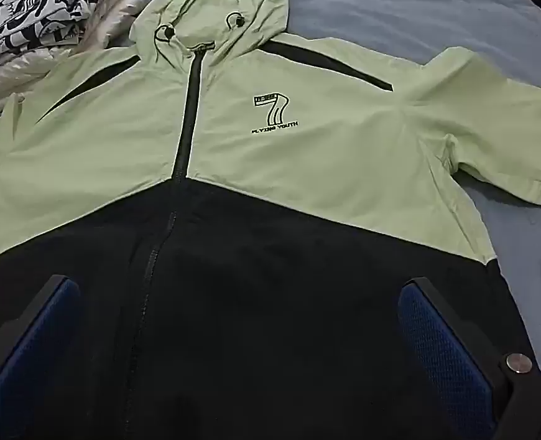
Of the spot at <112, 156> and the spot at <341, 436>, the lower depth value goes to the spot at <341, 436>.
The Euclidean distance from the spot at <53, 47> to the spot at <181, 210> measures 402 millimeters.
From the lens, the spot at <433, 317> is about 97 millimeters away.
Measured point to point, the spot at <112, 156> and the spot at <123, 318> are 223 millimeters apart.
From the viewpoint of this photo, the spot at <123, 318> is 285 millimeters away.
